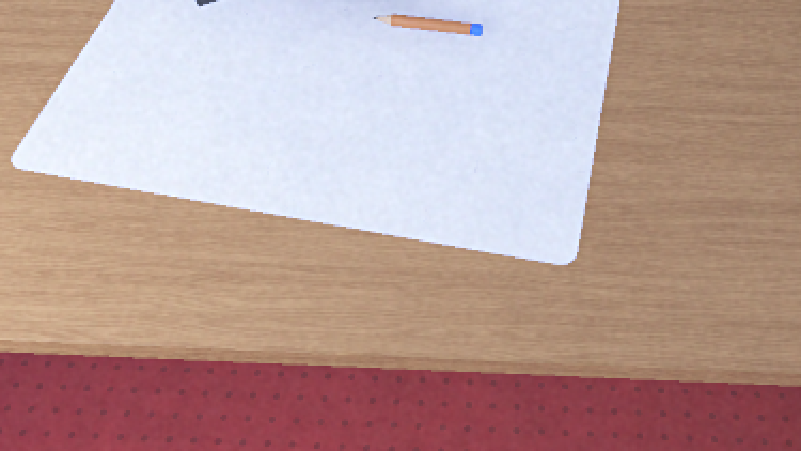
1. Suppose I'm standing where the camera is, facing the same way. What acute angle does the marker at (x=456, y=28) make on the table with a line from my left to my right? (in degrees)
12 degrees.
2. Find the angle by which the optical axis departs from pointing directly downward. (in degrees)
34 degrees.
